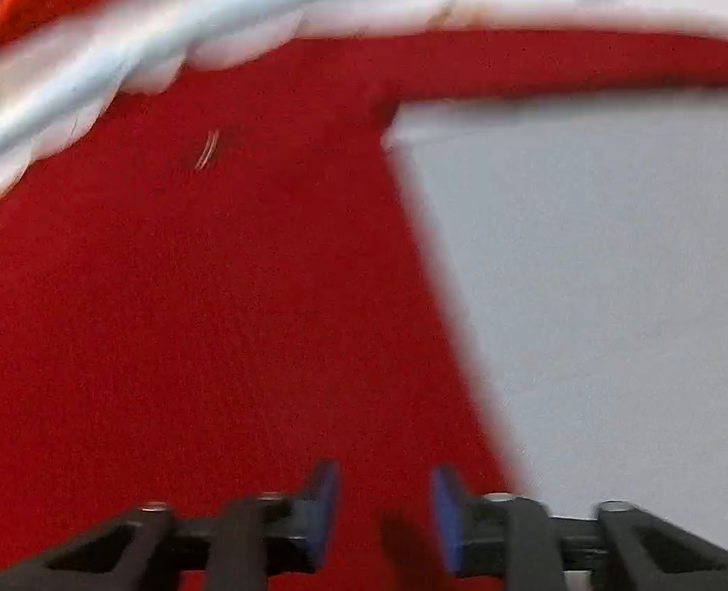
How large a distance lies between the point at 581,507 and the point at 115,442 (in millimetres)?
237

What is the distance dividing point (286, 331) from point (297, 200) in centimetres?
10.0

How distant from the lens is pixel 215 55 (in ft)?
1.777

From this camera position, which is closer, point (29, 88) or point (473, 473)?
point (473, 473)

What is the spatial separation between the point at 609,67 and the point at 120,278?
38.7 centimetres

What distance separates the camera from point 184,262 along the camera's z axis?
0.327 meters

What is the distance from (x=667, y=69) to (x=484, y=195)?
7.90 inches

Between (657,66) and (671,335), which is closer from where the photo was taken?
(671,335)

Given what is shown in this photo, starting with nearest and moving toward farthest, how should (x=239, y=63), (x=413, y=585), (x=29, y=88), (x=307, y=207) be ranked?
(x=413, y=585) < (x=307, y=207) < (x=239, y=63) < (x=29, y=88)

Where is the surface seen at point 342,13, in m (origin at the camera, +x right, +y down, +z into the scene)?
(-0.028, -0.328, 0.550)

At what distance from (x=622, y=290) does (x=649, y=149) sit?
4.71 inches

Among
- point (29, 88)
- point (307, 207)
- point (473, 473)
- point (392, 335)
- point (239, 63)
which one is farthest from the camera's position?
point (29, 88)

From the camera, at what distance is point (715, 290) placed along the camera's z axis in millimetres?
213

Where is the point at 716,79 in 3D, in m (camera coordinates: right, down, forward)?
(0.261, -0.173, 0.310)

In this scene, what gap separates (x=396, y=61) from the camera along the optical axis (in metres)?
0.407

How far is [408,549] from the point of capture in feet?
0.588

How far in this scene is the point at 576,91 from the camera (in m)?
0.338

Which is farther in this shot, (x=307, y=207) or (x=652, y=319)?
(x=307, y=207)

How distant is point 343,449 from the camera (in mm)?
219

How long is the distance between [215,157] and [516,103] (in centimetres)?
22.7

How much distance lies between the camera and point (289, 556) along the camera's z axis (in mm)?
87

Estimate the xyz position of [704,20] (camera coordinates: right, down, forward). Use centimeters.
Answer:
(31.2, -27.3, 37.1)

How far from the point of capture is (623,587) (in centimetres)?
6.3
